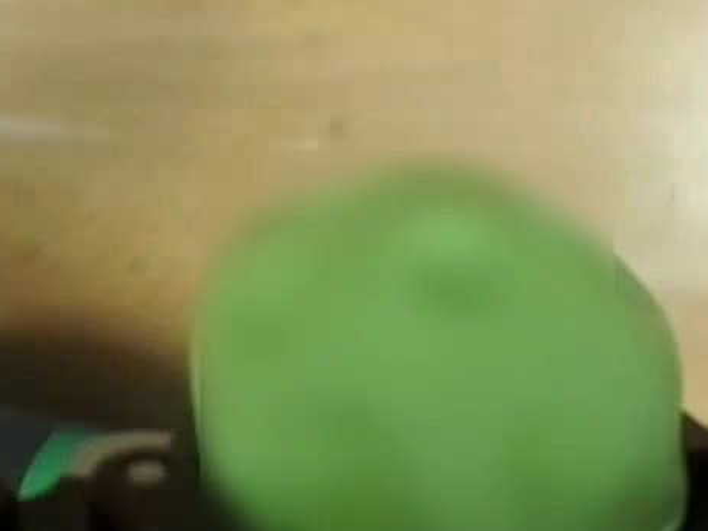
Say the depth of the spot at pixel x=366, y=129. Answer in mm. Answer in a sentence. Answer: The spot at pixel x=366, y=129 is at a depth of 245 mm.
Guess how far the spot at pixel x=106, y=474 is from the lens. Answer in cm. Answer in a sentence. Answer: From where the picture was taken, the spot at pixel x=106, y=474 is about 11.9 cm away.
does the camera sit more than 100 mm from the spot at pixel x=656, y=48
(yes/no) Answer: Yes.
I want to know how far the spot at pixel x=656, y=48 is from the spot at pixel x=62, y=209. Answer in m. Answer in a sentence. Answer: The distance separating the spot at pixel x=656, y=48 and the spot at pixel x=62, y=209 is roughly 0.130 m.
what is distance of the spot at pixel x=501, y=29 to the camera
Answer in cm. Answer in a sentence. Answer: The spot at pixel x=501, y=29 appears at a camera distance of 23.6 cm.
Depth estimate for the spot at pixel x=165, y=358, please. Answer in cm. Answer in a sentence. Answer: The spot at pixel x=165, y=358 lies at roughly 26.8 cm from the camera.
